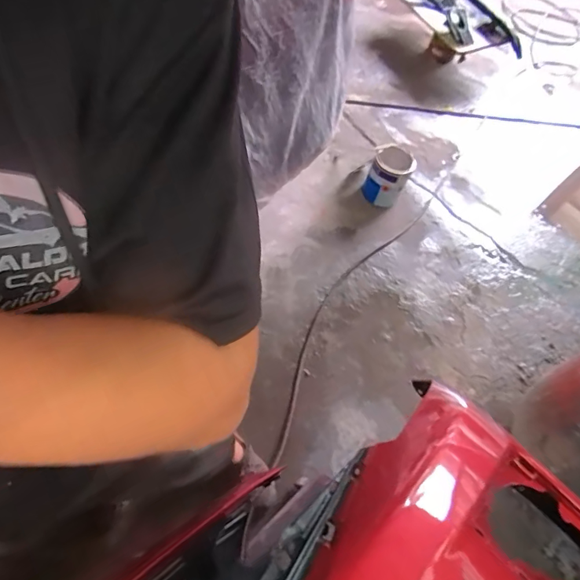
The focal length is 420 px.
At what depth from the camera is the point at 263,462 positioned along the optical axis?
48.43 inches

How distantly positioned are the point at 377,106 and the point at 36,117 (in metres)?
2.082

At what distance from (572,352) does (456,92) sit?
136.8cm

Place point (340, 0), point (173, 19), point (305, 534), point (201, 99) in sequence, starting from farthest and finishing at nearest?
point (340, 0), point (305, 534), point (201, 99), point (173, 19)

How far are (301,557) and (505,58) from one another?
2.604 meters

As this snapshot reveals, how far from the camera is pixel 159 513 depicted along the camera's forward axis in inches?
46.10

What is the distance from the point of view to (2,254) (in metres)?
0.185

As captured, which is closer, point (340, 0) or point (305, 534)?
point (305, 534)

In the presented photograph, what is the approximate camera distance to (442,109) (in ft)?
6.746

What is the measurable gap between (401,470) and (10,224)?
82.3 centimetres

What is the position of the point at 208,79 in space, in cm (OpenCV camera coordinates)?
(-3.7, -9.5, 19.0)

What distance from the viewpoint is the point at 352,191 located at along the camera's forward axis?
1738 mm

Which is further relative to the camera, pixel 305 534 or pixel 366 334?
pixel 366 334

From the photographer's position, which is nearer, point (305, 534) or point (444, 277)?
point (305, 534)

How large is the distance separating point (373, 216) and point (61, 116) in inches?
62.35

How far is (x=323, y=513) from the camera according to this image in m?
0.459

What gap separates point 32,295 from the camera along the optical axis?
20.4 cm

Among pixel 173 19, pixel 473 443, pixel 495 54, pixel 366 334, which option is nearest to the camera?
pixel 173 19

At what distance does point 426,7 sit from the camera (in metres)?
2.003

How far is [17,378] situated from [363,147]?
6.145 ft

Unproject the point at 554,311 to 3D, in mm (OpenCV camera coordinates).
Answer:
(974, 80, 1544)

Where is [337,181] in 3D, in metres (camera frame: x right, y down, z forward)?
(0.203, -0.460, 1.781)

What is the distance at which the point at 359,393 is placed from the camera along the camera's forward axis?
137.6cm
